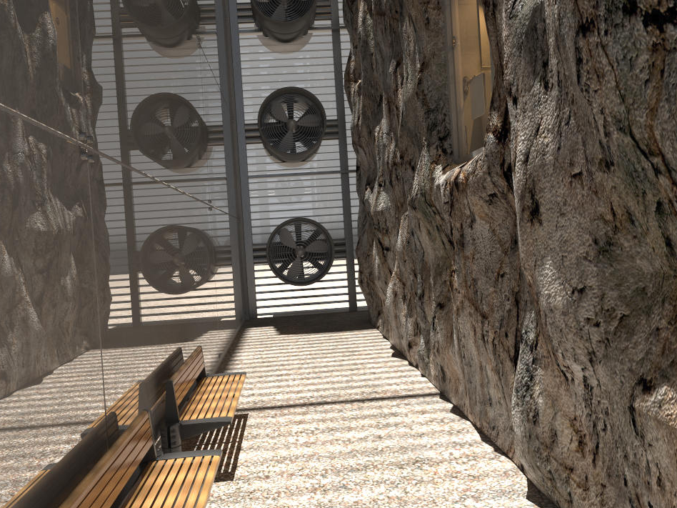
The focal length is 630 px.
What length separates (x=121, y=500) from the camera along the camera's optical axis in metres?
3.70

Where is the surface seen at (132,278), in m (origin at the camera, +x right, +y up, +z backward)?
(-1.53, -0.18, -4.70)

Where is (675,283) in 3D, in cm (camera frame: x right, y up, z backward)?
(164, -14, -309)

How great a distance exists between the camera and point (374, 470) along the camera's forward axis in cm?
512

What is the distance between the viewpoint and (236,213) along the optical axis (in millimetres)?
15088

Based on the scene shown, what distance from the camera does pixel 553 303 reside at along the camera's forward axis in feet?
12.4

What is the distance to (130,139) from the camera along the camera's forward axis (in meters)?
4.91

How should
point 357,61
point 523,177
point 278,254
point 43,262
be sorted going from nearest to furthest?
point 43,262
point 523,177
point 357,61
point 278,254

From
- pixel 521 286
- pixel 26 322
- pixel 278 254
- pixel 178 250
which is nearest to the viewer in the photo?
pixel 26 322

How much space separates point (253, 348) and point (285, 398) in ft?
12.9

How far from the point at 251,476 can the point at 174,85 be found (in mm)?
4400

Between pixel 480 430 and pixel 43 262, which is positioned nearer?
pixel 43 262

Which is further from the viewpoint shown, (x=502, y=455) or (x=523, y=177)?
(x=502, y=455)

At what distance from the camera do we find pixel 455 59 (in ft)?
21.5

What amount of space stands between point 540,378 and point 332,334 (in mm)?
8545

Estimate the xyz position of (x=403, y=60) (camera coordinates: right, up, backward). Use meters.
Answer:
(0.90, 2.69, -8.79)

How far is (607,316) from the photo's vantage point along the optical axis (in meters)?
3.48

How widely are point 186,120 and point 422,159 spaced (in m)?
3.01

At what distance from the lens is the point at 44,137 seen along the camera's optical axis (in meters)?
3.13

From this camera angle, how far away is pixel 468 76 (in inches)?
262

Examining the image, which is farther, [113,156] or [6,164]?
[113,156]

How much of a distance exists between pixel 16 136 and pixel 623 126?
2.79 meters

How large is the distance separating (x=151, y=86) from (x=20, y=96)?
311 centimetres
